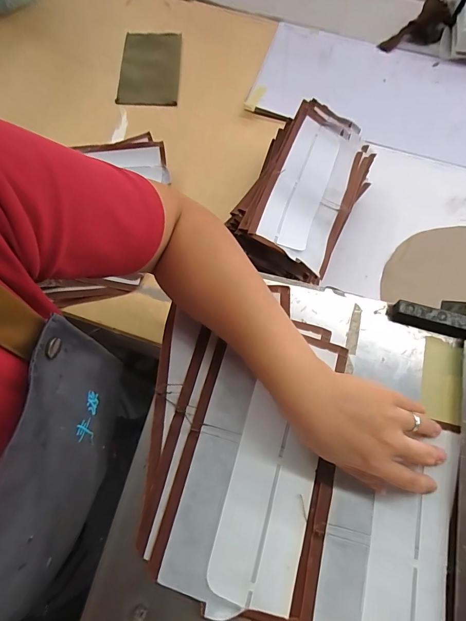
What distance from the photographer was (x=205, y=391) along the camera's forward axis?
1.083ft

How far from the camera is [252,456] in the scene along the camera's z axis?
0.310m

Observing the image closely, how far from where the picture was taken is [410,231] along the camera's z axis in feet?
1.824

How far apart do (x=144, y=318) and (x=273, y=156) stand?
0.286m

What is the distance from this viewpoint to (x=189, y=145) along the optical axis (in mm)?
658

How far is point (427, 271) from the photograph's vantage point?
0.520 m

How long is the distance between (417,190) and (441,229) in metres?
0.079

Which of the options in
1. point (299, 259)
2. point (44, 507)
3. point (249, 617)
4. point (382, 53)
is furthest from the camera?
point (382, 53)

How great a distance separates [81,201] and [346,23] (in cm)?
95.3

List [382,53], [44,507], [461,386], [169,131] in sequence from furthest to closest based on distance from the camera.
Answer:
[382,53]
[169,131]
[461,386]
[44,507]

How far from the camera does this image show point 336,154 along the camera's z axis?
49.3 cm

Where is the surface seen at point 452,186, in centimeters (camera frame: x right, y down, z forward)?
(36.4, -20.5, 58.8)

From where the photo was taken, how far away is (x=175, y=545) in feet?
0.950

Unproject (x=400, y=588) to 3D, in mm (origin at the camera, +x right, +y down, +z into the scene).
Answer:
(133, 220, 281)

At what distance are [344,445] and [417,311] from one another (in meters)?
0.162

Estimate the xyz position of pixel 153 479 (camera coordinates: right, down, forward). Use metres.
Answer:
(-0.069, 0.146, 0.307)

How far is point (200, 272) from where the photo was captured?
0.313 meters

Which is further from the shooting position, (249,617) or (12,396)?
(249,617)

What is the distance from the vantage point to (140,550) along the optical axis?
291 millimetres

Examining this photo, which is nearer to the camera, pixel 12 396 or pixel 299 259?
pixel 12 396

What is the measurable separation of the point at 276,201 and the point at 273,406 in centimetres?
25.8

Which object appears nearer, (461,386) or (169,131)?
(461,386)

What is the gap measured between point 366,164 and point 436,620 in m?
0.521
